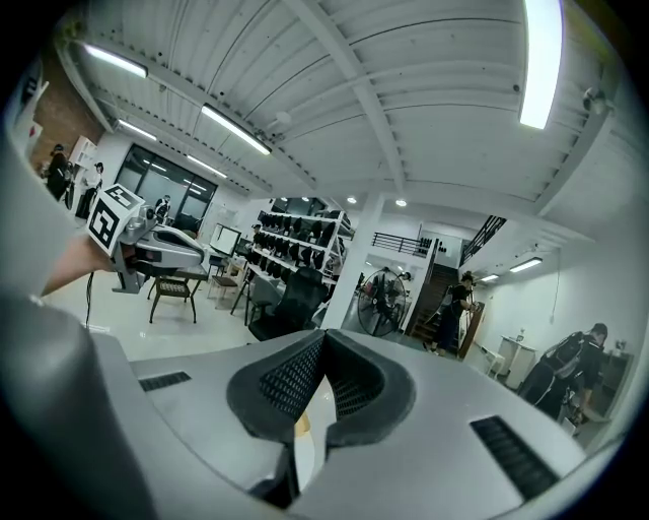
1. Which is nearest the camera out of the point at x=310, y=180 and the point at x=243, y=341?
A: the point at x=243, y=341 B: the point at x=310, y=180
A
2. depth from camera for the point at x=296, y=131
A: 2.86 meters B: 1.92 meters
B
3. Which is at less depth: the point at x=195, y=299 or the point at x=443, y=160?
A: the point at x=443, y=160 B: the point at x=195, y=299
A
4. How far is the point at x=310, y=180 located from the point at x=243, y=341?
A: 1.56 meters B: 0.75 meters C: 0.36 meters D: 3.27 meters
D
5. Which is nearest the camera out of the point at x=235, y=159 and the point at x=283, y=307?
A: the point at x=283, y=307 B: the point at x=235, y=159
A
